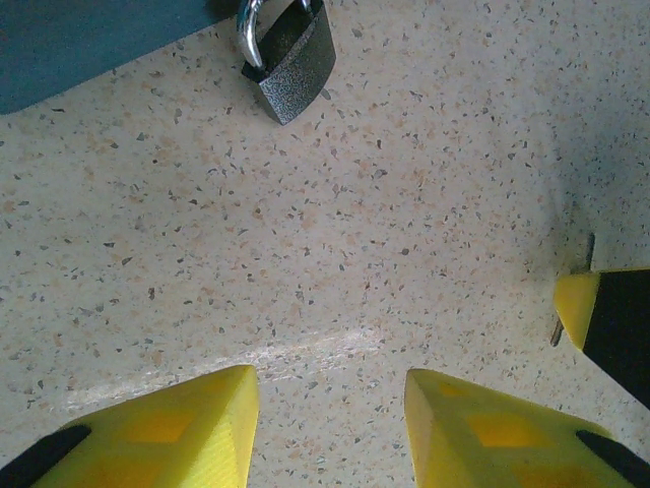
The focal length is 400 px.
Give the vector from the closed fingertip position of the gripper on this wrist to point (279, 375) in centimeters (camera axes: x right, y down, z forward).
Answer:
(-2.0, 2.1, 7.1)

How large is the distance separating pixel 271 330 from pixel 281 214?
1.86 inches

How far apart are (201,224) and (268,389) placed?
74mm

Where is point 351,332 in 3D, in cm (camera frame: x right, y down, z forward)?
(1.2, 3.9, 17.3)

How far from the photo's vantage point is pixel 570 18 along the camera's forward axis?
0.186 metres

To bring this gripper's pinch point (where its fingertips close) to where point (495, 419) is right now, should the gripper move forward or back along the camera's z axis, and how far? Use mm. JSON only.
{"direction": "back", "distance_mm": 24}

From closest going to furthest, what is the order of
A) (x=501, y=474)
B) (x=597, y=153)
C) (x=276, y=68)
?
(x=501, y=474) < (x=276, y=68) < (x=597, y=153)

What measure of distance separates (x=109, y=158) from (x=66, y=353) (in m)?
0.068

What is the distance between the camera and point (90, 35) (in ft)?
0.283

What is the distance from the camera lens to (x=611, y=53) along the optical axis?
199 mm

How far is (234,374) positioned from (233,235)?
72 mm

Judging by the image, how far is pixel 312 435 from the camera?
17.5 centimetres

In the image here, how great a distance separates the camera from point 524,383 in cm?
21.9

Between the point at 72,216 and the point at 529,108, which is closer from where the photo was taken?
the point at 72,216

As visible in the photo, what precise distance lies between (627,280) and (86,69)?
7.95 inches

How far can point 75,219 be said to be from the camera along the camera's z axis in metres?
0.128

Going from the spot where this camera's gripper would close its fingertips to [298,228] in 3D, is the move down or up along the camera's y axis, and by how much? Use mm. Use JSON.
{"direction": "up", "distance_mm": 40}

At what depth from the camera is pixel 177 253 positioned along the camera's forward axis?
0.141 meters

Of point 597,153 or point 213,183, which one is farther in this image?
point 597,153

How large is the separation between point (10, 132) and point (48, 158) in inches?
0.45

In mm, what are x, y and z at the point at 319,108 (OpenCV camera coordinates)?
(-2, -51, 150)

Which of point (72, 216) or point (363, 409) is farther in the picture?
point (363, 409)

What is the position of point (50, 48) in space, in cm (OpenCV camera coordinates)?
(-5.8, -4.1, 8.2)

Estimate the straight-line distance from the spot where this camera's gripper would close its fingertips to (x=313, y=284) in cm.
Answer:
7.2

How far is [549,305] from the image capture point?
21.6 cm

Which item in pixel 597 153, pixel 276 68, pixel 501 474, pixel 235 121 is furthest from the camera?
pixel 597 153

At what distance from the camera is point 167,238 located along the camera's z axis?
0.456 feet
